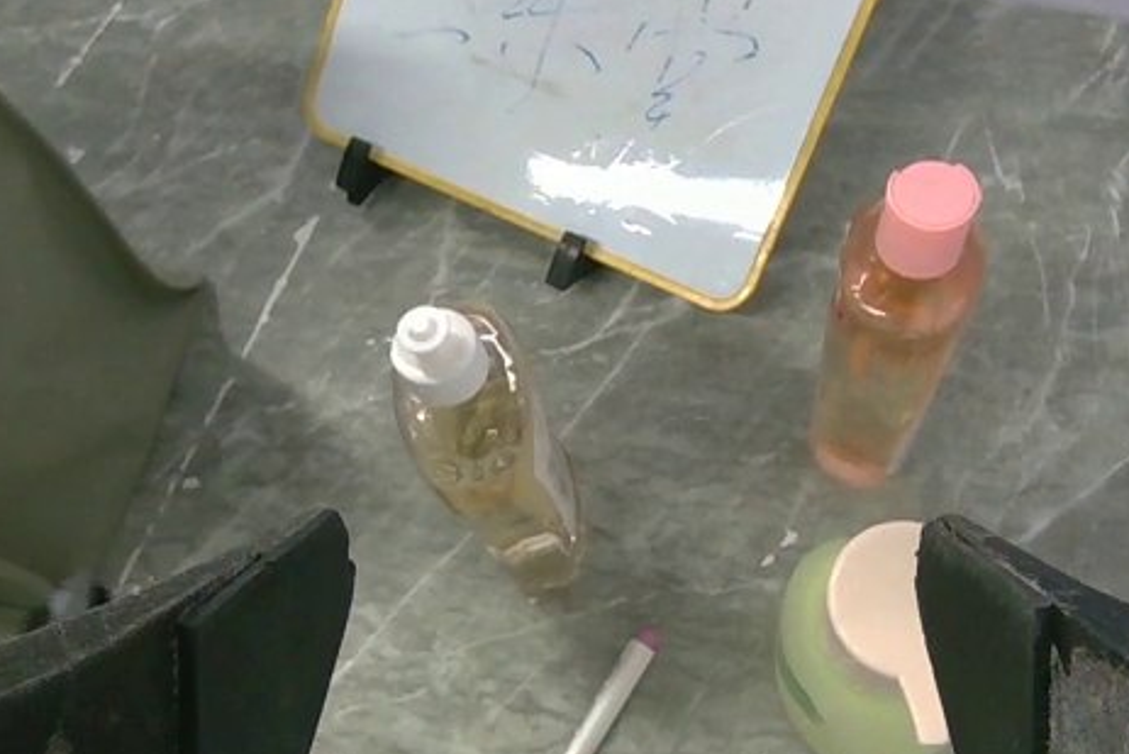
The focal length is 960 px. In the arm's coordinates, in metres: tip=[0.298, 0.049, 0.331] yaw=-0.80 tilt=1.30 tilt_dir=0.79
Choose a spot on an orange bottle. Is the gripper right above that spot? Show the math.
Orange bottle: pixel (913, 254)
Spot straight below the gripper: (716, 730)
Offset right in the image ≈ 0.076 m
Offset up in the image ≈ 0.137 m
Image right, in the arm's axes = (cos(yaw), sin(yaw)) = (cos(-0.80), sin(-0.80)) = (0.697, -0.717)
Image up, in the arm's axes = (-sin(yaw), cos(yaw)) = (0.717, 0.697)
Move = offset right × image right + offset up × image up = 0.076 × (0.697, -0.717) + 0.137 × (0.717, 0.697) = (0.151, 0.041) m
Goal = tip + move = (0.298, 0.049) + (0.151, 0.041) = (0.449, 0.090) m
Length of the move = √(0.151² + 0.041²) = 0.156 m
Lined up (within 0.02 m)? 0.156 ≥ 0.02, so no
